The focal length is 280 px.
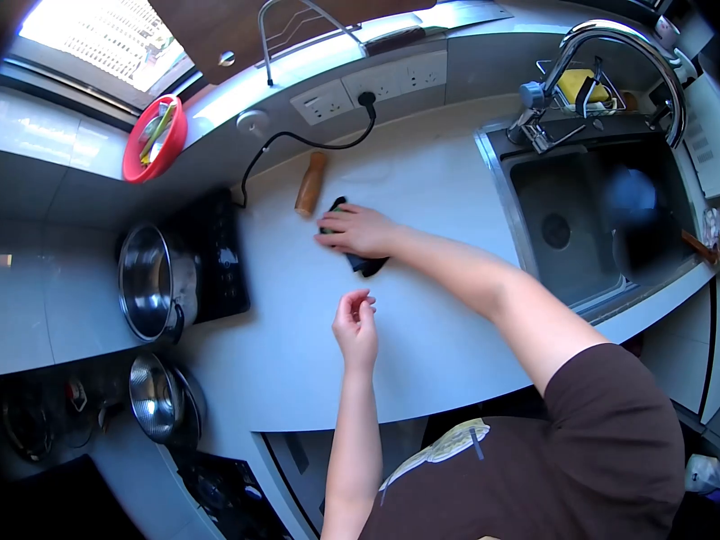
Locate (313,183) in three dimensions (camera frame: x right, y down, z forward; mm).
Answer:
(-92, -172, 526)

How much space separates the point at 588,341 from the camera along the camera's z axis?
0.596ft

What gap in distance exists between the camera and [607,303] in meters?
0.424

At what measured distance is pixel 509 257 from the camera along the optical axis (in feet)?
1.495

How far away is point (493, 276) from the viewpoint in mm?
301

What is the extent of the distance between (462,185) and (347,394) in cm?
41.9

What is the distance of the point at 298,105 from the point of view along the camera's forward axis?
381 mm

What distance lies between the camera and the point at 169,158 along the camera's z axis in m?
0.365

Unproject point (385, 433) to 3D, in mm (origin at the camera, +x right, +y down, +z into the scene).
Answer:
(218, 1425, 2108)

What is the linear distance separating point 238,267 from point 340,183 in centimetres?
27.6

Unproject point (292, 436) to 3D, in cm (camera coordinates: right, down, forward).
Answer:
(-22.5, 54.4, 77.2)

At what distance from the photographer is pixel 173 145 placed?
0.352 meters

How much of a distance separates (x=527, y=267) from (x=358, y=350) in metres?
0.350

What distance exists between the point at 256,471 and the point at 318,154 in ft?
2.745

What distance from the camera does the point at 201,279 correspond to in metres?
0.527

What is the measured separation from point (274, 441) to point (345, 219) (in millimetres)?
696

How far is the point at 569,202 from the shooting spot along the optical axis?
56.5 cm
